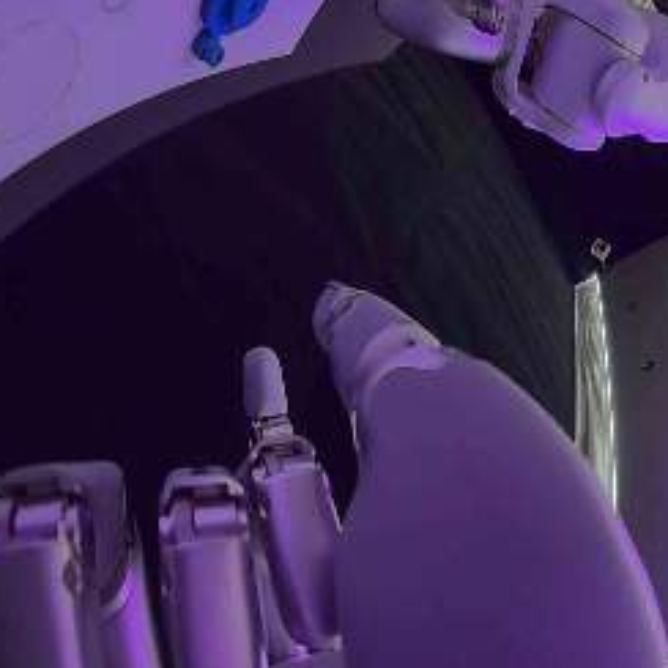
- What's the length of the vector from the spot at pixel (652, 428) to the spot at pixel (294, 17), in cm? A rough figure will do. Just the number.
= 195
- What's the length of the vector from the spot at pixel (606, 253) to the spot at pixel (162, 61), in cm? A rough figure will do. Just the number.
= 316
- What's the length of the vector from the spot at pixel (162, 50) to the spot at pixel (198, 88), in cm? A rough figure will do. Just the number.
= 12
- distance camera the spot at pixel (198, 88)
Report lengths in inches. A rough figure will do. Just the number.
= 14
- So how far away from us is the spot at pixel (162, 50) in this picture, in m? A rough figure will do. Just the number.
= 0.24
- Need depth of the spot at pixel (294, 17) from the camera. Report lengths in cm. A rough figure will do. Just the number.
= 34
